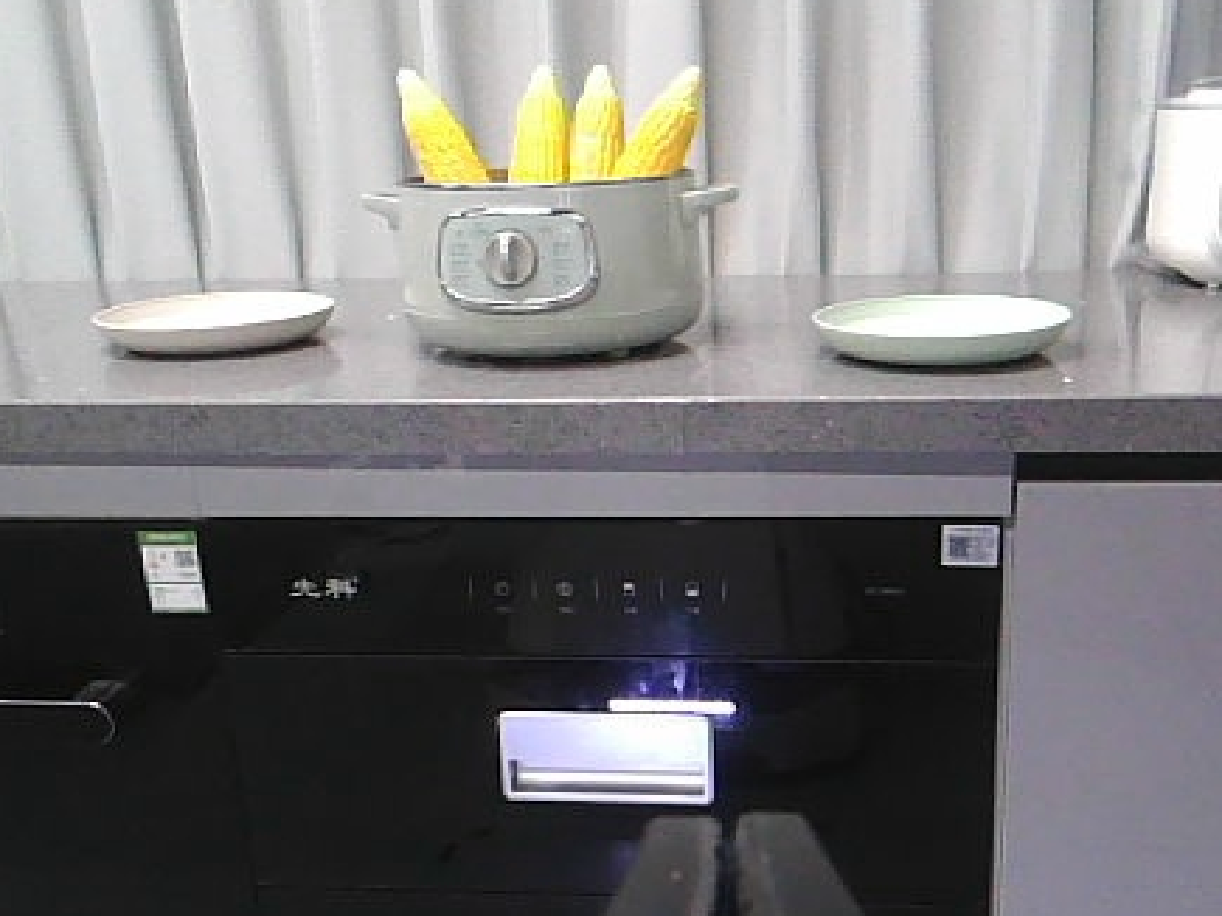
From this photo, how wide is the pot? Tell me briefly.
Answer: Maybe 122 millimetres.
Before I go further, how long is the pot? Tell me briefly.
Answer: Around 230 millimetres, longest side.
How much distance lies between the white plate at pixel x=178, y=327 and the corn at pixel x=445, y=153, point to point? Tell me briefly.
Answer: Around 254 millimetres, point to point.
